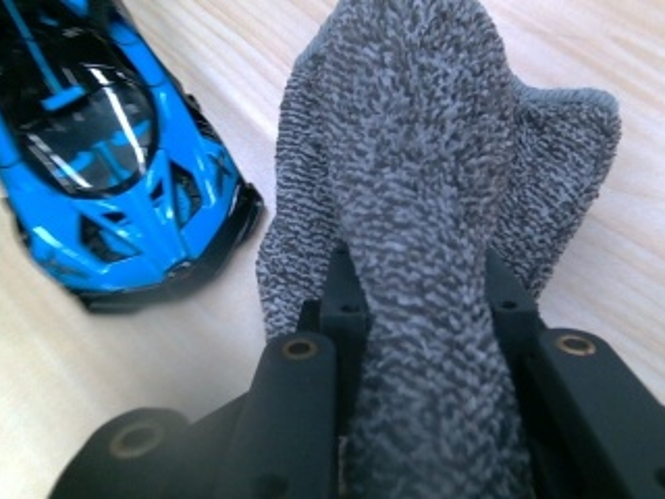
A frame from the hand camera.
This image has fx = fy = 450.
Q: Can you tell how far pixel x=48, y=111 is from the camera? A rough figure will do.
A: approx. 15 centimeters
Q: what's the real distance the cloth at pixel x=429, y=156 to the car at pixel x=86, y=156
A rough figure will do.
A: approx. 12 centimeters
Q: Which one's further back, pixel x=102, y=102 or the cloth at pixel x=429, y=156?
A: pixel x=102, y=102
